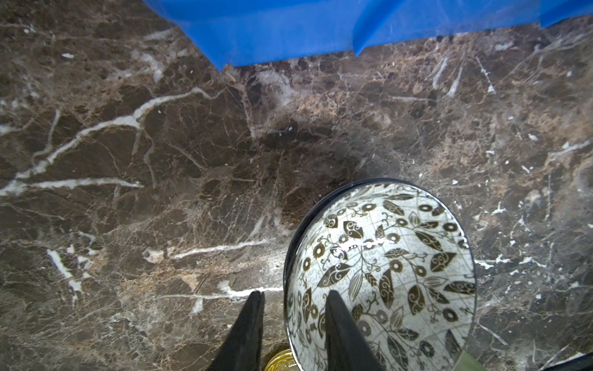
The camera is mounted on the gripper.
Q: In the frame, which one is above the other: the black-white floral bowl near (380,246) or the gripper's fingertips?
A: The black-white floral bowl near (380,246)
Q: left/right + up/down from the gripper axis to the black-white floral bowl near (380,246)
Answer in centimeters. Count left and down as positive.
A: [-6.9, 2.5]
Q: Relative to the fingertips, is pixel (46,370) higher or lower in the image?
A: Lower
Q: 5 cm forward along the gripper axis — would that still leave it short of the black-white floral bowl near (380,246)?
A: Yes
